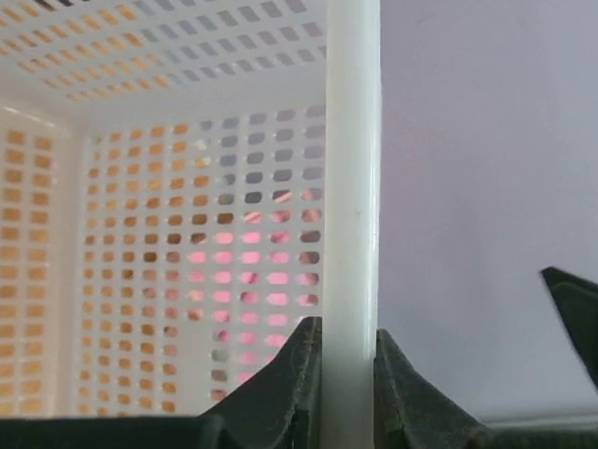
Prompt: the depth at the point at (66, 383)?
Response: Roughly 301 mm from the viewpoint.

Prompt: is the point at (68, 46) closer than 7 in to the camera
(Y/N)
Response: N

